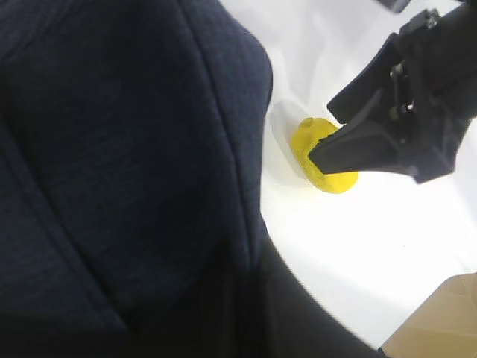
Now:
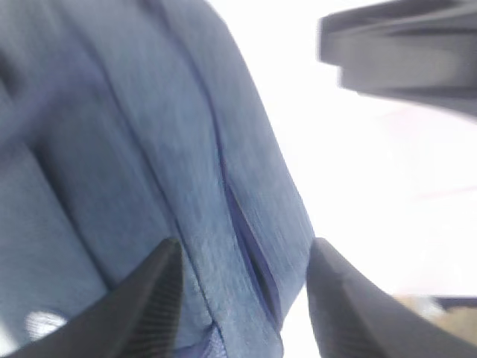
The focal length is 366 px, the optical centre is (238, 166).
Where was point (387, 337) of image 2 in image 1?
on the gripper
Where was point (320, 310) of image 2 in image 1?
on the gripper
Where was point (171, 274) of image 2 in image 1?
on the gripper
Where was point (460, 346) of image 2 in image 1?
on the gripper
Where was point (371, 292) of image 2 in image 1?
on the gripper
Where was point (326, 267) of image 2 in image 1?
on the gripper
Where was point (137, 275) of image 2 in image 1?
on the gripper
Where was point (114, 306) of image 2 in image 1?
on the gripper
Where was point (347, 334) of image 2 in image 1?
on the gripper
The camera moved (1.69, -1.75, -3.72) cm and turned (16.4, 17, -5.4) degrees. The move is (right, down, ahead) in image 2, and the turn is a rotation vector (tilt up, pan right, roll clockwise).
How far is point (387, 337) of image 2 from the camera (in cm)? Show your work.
In image 1: it moves with the camera, so can't triangulate
Estimated depth ≈ 6.7 cm
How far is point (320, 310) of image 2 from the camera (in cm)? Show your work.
In image 1: it moves with the camera, so can't triangulate
Estimated depth ≈ 10.4 cm
